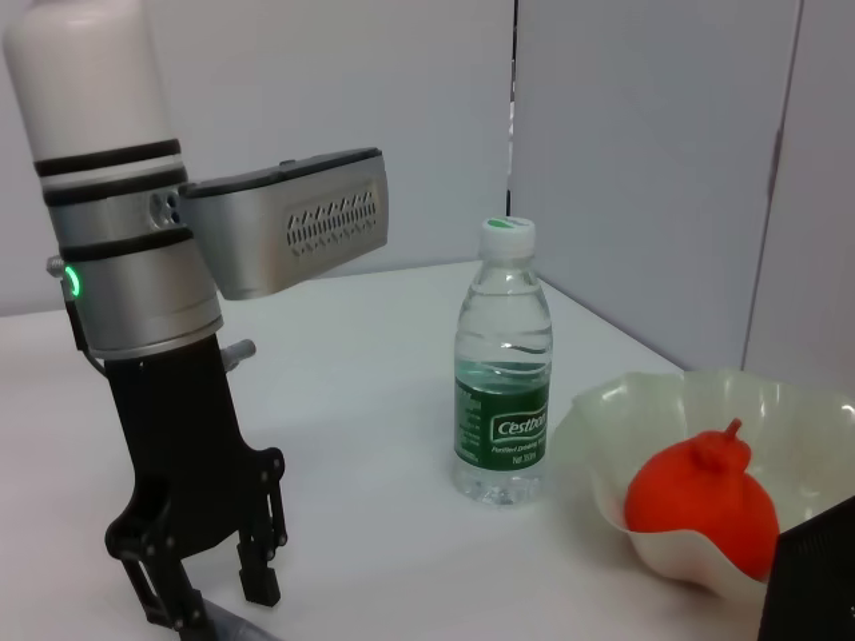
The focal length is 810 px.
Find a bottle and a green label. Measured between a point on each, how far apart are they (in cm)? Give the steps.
Bottle: pixel (502, 346), depth ≈ 47.0 cm
Green label: pixel (500, 428), depth ≈ 48.3 cm
Gap in the image plane ≈ 4.9 cm
Depth gap = 48.3 − 47.0 = 1.3 cm
Distance = √(gap in the image plane² + depth gap²) = √(4.9² + 1.3²) = 5.1 cm
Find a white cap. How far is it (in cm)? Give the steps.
Position in the image: (505, 237)
Opposite edges: (481, 238), (535, 238)
Size in pixels = 535 − 481 = 54 px
True size ≈ 3.0 cm
Depth = focal length × true size / size in pixels = 810 × 3.0 / 54 = 45.0 cm
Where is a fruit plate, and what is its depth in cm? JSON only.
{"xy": [796, 428], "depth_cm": 53.1}
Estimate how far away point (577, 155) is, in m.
0.804
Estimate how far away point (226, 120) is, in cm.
81.9
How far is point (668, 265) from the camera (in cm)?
69.8
